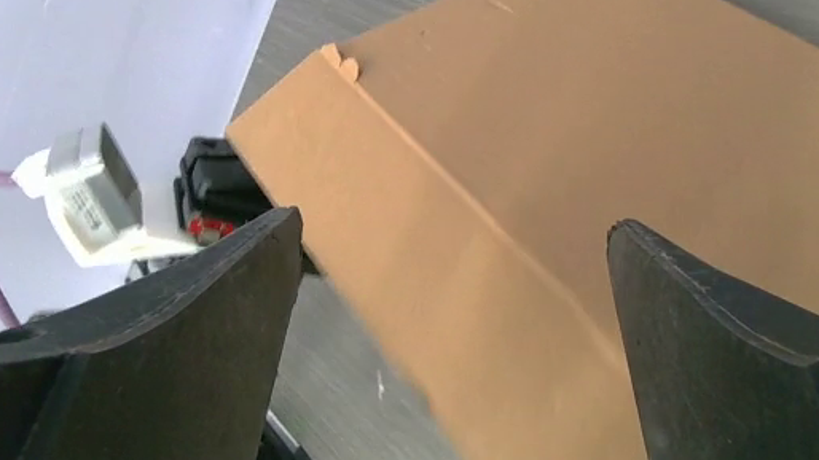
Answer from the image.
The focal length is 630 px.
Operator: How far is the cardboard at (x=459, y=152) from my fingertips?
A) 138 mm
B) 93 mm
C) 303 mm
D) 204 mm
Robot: B
